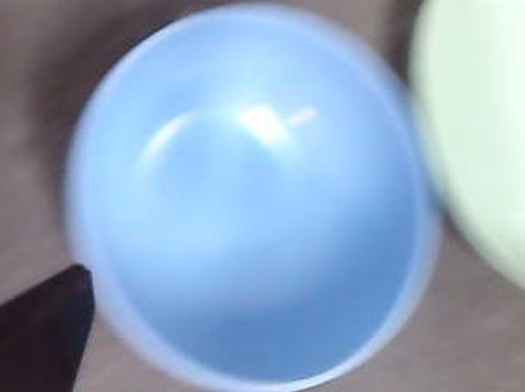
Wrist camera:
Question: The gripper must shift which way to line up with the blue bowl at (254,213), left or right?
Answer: Pretty sure it's left.

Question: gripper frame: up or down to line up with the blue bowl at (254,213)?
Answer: It's down in the gripper's frame.

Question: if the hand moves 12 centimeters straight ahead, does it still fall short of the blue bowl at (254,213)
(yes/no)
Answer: Yes.

